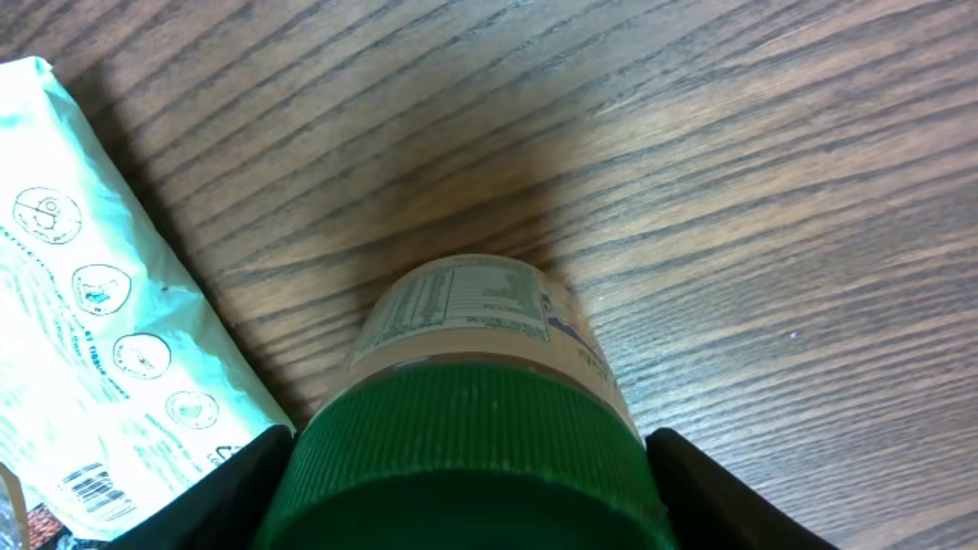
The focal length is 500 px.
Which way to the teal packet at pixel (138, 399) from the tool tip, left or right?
left
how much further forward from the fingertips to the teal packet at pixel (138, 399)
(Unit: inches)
1.1
